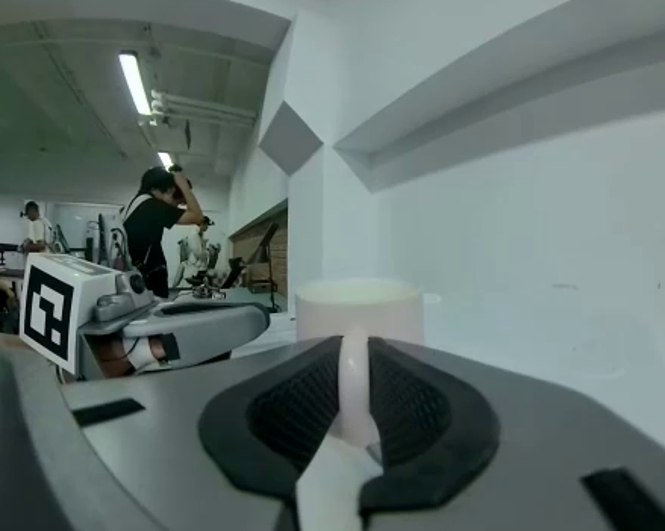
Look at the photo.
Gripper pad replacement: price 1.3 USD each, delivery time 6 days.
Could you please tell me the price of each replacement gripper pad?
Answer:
Each replacement gripper pad costs 1.3 USD.
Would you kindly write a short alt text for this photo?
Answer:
A gripper's view of a pale cup held by its handle, with people working in a room behind.
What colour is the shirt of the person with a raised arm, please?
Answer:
Black
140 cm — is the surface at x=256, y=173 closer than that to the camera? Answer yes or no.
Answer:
no
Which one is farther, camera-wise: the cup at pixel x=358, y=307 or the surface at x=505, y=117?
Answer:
surface at x=505, y=117
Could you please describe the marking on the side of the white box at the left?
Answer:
A black-and-white square marker pattern
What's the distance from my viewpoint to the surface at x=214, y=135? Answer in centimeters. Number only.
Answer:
342
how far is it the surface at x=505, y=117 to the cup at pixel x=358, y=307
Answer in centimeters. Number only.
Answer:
55
